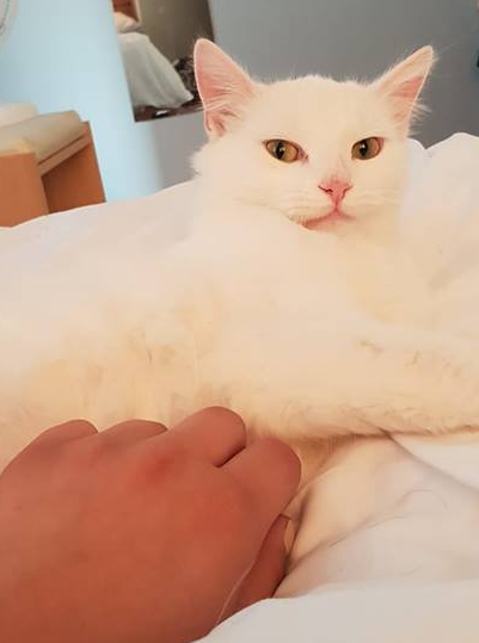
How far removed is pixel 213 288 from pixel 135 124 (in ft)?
10.2

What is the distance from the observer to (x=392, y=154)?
981 mm

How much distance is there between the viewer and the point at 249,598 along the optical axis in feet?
1.69

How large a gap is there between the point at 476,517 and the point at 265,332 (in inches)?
11.3

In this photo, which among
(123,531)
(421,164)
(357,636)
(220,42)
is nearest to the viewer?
(357,636)

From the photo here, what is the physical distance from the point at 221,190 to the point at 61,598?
2.10 feet

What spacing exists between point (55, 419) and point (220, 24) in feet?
10.6

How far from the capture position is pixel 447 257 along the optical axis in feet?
3.33

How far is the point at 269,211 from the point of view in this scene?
3.09ft

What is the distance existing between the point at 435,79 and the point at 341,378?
364cm

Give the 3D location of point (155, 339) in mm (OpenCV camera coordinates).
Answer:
(-88, 18, 762)

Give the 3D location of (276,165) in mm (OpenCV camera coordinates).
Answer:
(49, -209, 957)

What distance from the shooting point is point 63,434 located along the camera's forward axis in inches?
23.9

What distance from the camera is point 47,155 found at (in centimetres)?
228

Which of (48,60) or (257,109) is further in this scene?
(48,60)

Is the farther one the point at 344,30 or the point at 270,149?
the point at 344,30

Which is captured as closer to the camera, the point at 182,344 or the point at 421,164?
the point at 182,344

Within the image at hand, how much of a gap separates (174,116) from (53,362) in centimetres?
313

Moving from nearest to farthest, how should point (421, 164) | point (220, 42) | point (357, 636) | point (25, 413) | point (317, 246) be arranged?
point (357, 636) → point (25, 413) → point (317, 246) → point (421, 164) → point (220, 42)

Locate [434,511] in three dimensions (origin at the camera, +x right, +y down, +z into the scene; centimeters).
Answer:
(14, 13, 53)

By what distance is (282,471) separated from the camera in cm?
57

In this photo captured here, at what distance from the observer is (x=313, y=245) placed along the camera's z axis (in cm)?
88

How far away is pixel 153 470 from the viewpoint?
0.53 m
